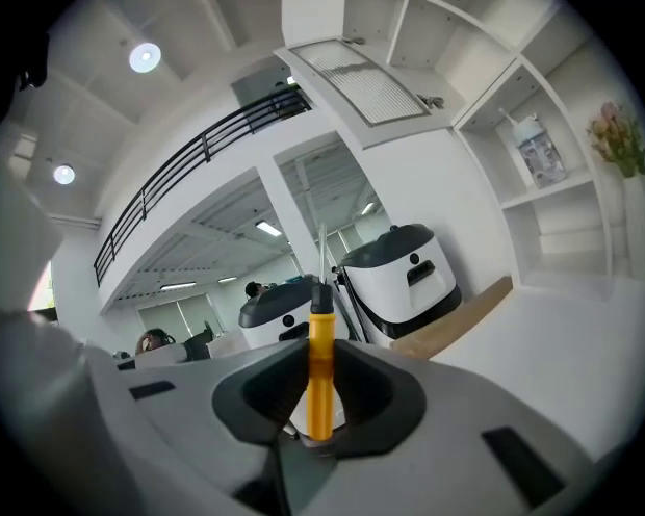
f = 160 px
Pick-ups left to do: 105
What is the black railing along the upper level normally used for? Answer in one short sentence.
It is used to keep people from falling off the upper level.
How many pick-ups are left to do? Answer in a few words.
105 pick-ups
Could you work out the distance between the yellow handle @ (318, 366) and the spot at pixel (282, 257), in m?
Approx. 6.44 m
Of the spot at pixel (356, 176) and the spot at pixel (282, 257), which sits deeper in the scene?
The spot at pixel (282, 257)
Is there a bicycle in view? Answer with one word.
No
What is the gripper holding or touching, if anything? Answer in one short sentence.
It is holding a tool with a yellow handle.
Checking: how far is the yellow handle @ (318, 366) from my camera right now, in m?
Approx. 0.10 m
